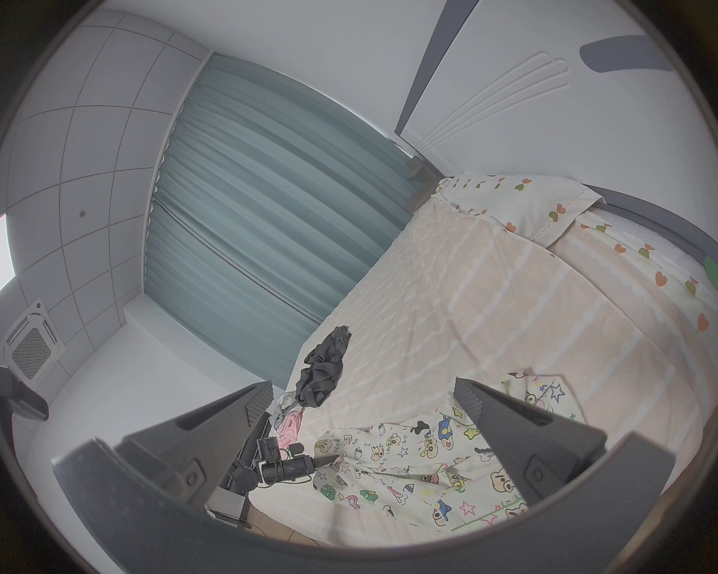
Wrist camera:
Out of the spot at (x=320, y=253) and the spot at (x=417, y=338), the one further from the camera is the spot at (x=320, y=253).
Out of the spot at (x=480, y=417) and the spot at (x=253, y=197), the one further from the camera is the spot at (x=253, y=197).
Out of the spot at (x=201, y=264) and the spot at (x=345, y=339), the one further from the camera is the spot at (x=201, y=264).
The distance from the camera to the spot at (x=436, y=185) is one thousand one hundred sixty-four millimetres.
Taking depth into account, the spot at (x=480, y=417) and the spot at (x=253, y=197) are one thousand nine hundred sixteen millimetres apart.
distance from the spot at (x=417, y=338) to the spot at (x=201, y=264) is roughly two thousand three hundred forty-three millimetres
